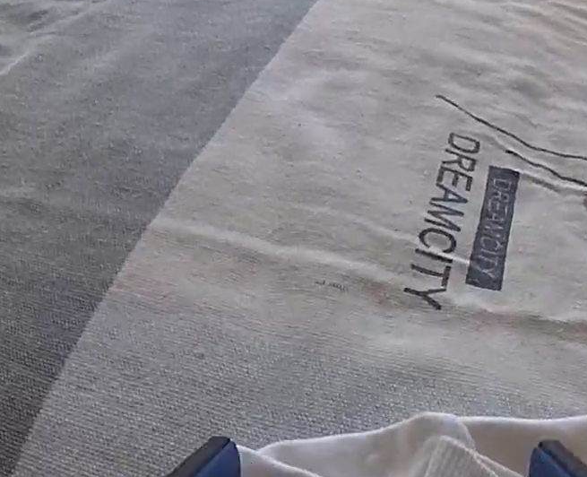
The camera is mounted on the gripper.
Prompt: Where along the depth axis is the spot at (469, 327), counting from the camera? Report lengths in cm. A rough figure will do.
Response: about 22 cm

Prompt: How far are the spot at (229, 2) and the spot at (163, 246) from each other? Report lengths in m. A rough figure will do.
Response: about 0.20 m

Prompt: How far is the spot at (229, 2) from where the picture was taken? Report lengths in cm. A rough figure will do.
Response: about 38 cm

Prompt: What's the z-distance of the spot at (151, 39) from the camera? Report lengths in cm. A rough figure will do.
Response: about 35 cm

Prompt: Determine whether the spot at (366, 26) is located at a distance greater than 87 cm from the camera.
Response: no

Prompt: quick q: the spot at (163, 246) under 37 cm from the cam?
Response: yes

